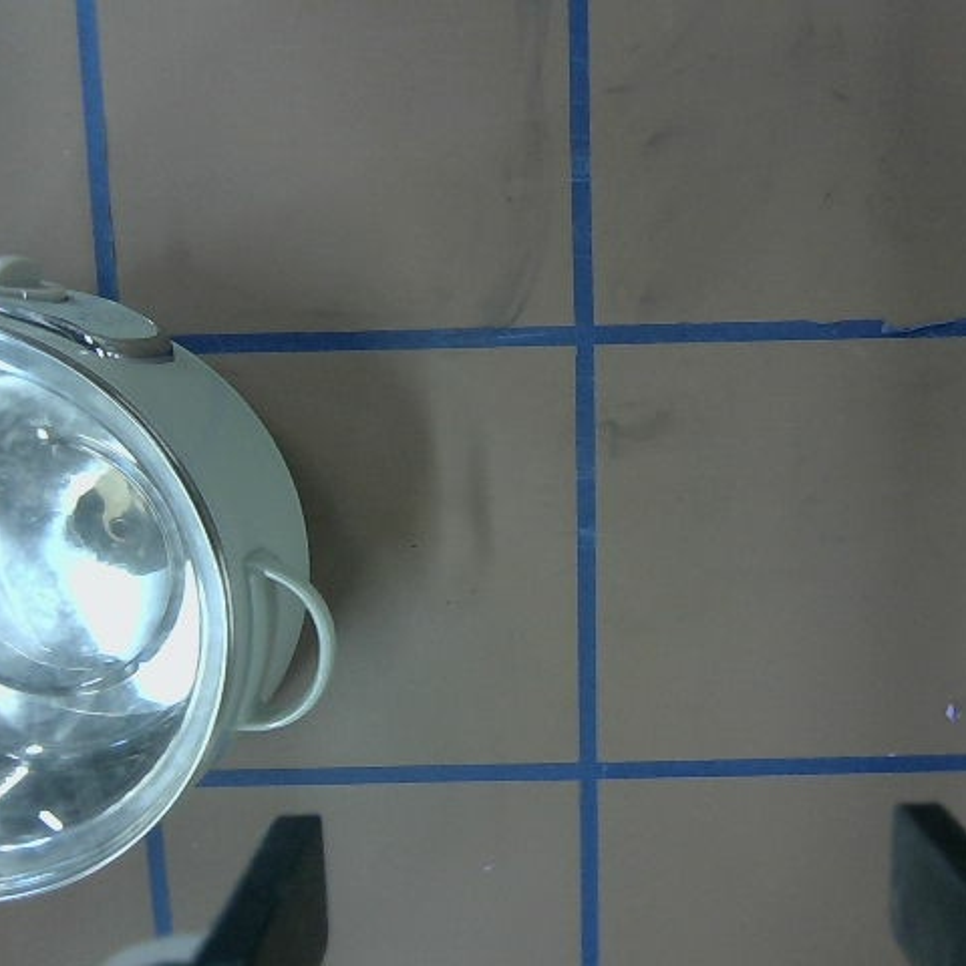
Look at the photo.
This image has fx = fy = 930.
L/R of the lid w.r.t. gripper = Left.
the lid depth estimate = 0.45 m.
